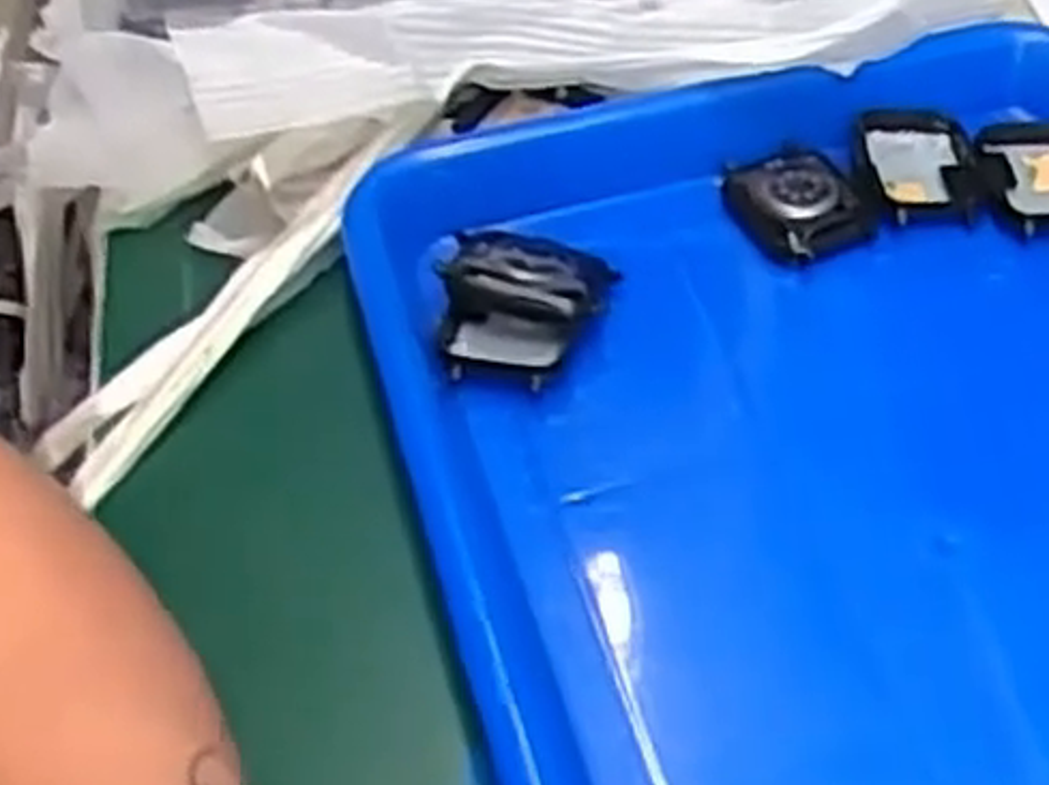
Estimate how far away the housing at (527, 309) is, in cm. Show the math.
Edges: (437, 275), (619, 275)
Physical size ≈ 5.2 cm
Size in the image = 619 - 437 = 182 px
Focal length ≈ 1500 px
Depth = focal length * physical size / size in the image = 1500 * 5.2 / 182 = 42.9 cm
